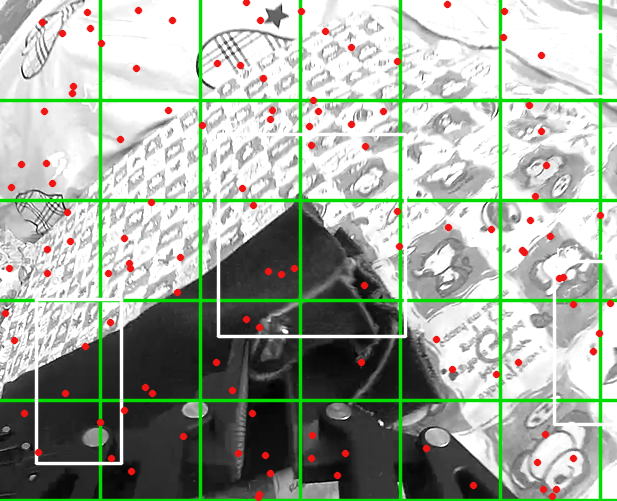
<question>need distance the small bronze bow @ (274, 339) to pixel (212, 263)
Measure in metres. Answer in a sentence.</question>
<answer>That's roughly 0.165 metres.</answer>
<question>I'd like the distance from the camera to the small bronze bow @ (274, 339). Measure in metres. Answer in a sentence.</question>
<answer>The depth is 0.110 metres.</answer>
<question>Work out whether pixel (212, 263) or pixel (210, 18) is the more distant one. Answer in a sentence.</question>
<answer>It would be pixel (210, 18).</answer>
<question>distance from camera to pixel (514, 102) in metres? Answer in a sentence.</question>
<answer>The camera is 0.192 metres from pixel (514, 102).</answer>
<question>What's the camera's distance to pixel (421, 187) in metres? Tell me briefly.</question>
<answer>Close to 0.183 metres.</answer>
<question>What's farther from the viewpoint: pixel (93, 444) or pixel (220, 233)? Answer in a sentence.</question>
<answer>Pixel (220, 233) is further.</answer>
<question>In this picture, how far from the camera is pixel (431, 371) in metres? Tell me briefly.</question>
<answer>About 0.109 metres.</answer>
